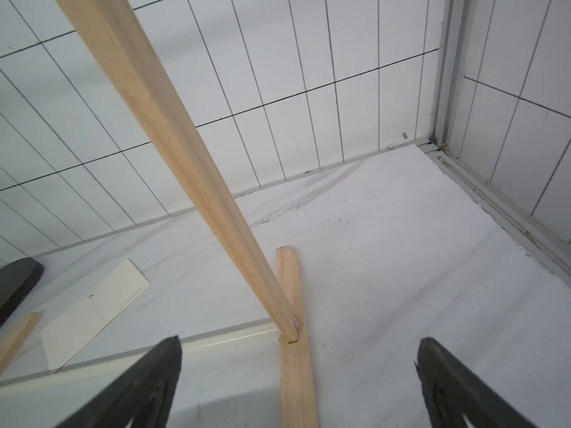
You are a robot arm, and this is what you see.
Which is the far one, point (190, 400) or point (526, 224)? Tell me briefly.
Point (526, 224), it's more distant.
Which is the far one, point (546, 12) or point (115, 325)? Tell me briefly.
Point (115, 325), it's more distant.
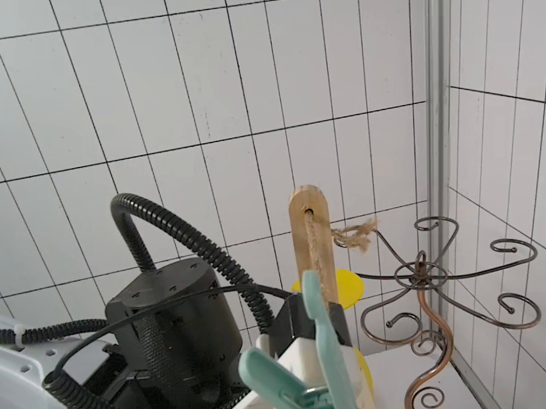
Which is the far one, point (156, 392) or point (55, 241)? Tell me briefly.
Point (55, 241), it's more distant.
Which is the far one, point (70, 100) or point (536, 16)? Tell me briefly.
Point (70, 100), it's more distant.
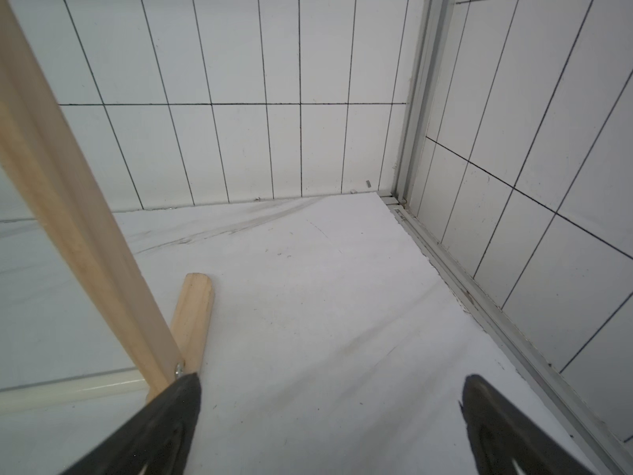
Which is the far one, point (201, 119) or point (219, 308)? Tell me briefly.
Point (201, 119), it's more distant.
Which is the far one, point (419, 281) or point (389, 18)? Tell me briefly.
Point (389, 18), it's more distant.
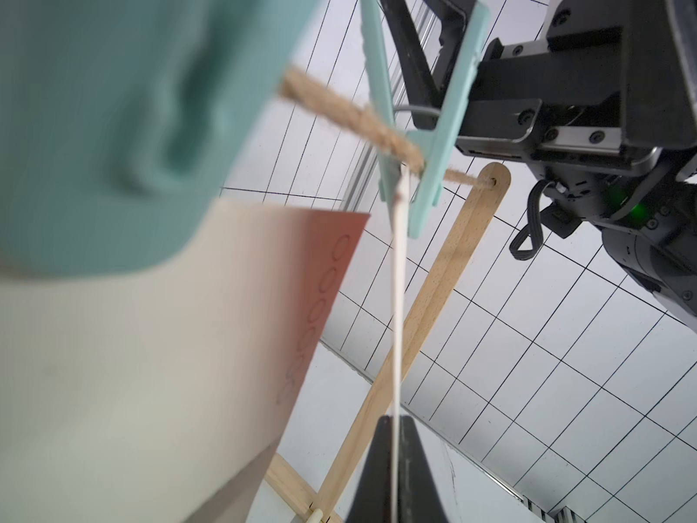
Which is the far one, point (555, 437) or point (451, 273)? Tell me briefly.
Point (555, 437), it's more distant.
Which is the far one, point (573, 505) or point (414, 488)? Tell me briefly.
Point (573, 505), it's more distant.
